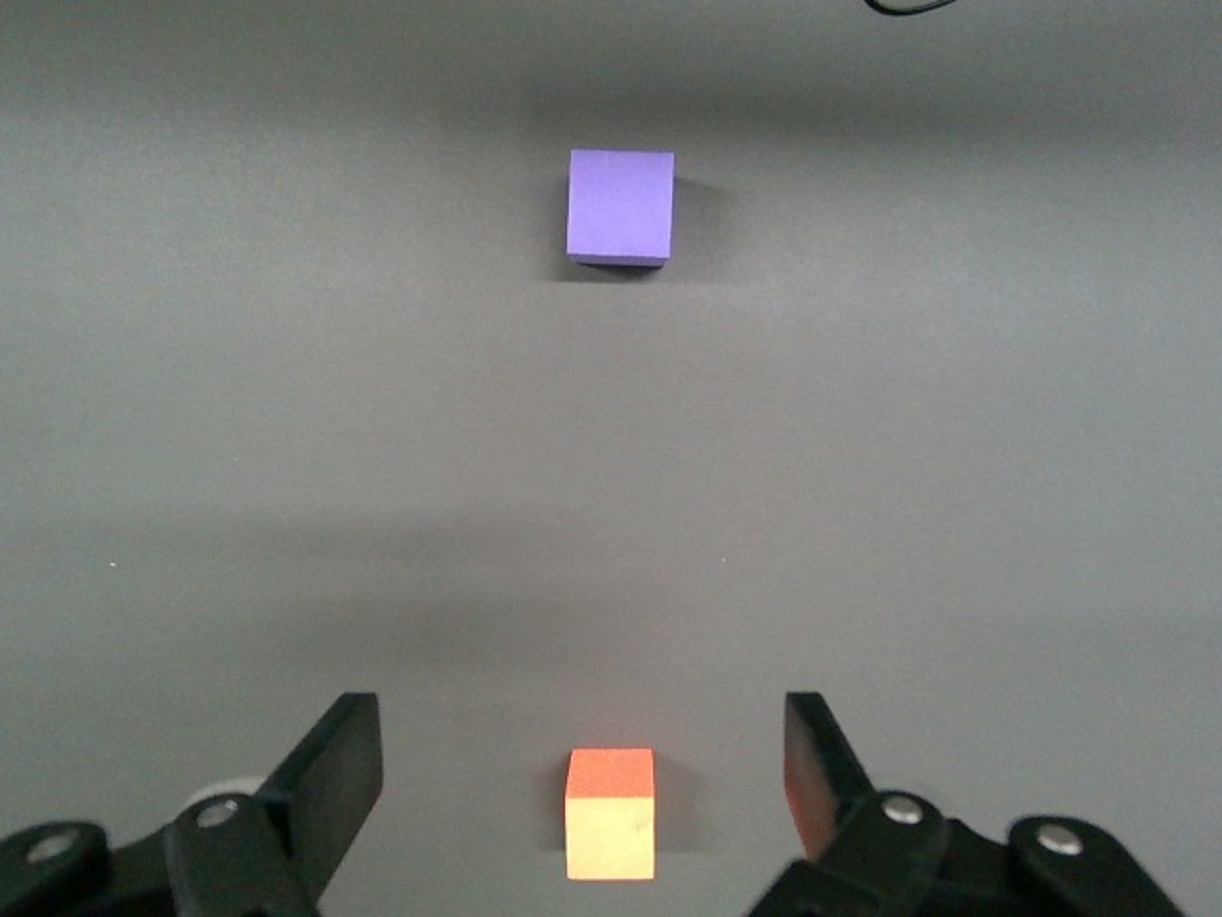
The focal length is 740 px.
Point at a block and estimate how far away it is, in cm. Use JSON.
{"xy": [621, 190], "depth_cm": 43.6}
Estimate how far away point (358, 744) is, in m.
0.142
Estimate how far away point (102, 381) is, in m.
0.516
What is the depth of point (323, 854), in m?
0.125
